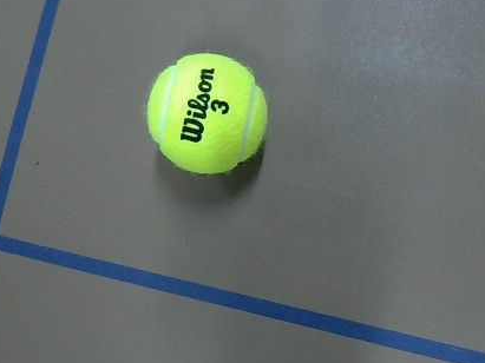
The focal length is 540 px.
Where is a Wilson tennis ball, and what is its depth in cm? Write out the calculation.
Location: (207, 104)
Edges: (174, 64), (240, 162)
Size in pixels = sqrt((240 - 174)^2 + (162 - 64)^2) = 118 px
Physical size ≈ 6.5 cm
Distance = focal length * physical size / size in pixels = 540 * 6.5 / 118 = 29.7 cm
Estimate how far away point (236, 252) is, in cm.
34.5
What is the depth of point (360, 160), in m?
0.340
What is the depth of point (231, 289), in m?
0.344
